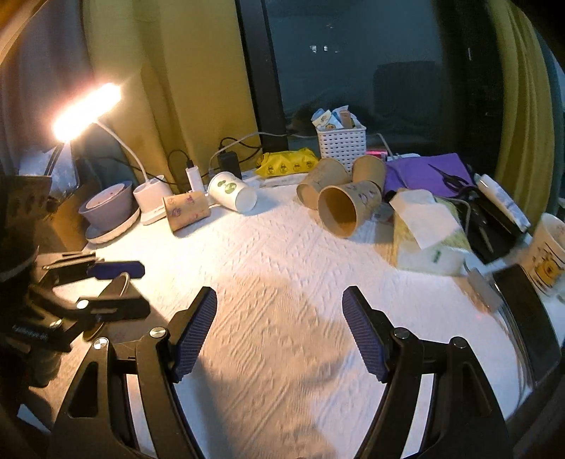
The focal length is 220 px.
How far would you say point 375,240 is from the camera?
281 millimetres

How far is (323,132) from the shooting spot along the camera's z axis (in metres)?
0.394

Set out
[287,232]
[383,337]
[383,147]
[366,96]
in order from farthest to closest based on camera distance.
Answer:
[366,96] → [383,147] → [287,232] → [383,337]

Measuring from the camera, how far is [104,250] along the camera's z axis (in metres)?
0.369

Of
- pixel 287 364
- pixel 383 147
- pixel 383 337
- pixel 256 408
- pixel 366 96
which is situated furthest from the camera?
pixel 366 96

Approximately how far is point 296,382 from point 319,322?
0.066 meters

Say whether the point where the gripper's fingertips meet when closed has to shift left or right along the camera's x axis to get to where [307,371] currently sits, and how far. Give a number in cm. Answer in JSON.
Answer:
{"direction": "right", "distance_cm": 2.3}

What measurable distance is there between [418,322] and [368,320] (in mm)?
141

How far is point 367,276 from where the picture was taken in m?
0.235

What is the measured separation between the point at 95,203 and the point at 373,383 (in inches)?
25.18

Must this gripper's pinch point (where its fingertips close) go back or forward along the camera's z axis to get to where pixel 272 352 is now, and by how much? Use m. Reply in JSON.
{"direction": "forward", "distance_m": 0.053}

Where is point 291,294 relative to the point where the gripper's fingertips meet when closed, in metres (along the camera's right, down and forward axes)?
(0.012, 0.034, 0.108)

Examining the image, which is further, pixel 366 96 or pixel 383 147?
pixel 366 96

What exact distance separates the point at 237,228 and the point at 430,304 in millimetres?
308

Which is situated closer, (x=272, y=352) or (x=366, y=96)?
(x=272, y=352)

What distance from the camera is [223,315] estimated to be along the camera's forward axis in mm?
226

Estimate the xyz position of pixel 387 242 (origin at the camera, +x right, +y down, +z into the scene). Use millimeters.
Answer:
(149, 14, 273)

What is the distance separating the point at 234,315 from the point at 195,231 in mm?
212

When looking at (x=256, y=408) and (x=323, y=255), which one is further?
(x=323, y=255)

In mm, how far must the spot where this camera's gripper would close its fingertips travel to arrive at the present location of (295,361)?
92

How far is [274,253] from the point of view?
0.300 meters

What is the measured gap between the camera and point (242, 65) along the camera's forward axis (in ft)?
1.168

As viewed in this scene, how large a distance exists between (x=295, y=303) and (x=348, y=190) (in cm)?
15.3

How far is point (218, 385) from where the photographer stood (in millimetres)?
157

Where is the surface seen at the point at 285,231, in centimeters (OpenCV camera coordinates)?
(0.9, 0.0, 33.6)

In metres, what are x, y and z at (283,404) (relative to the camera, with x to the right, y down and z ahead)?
(0.003, 0.143, 0.138)

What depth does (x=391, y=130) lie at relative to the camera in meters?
0.599
